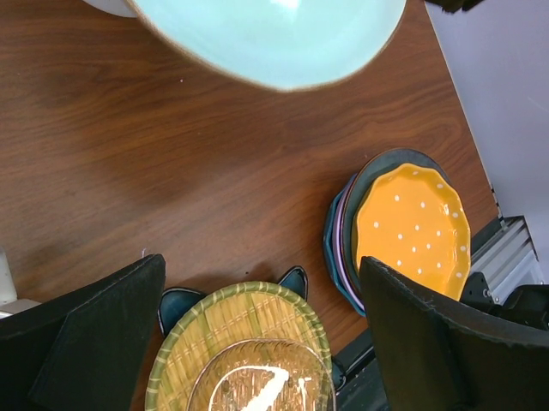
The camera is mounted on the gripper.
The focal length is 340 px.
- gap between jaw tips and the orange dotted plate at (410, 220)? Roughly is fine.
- 318 mm
